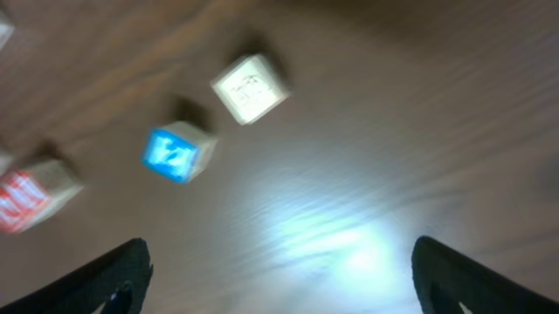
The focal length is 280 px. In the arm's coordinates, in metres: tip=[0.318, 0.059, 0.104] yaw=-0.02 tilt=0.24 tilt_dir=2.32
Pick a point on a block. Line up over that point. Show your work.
Block: at (251, 91)
Spot straight below the gripper: (305, 163)
Offset right in the image ~ -0.031 m
Offset up in the image ~ 0.051 m
Image right, in the arm's axes = (cos(yaw), sin(yaw)) = (cos(-0.02), sin(-0.02)) = (1.000, -0.020)
Image up, in the arm's axes = (-sin(yaw), cos(yaw)) = (0.020, 1.000)
Move = offset right * image right + offset up * image up = -0.031 * (1.000, -0.020) + 0.051 * (0.020, 1.000) = (-0.030, 0.052) m
Goal = tip + move = (0.318, 0.059) + (-0.030, 0.052) = (0.288, 0.111) m
Length of the move = sqrt((-0.030)**2 + 0.052**2) = 0.060 m
Already lined up (within 0.02 m)? 0.060 >= 0.02, so no
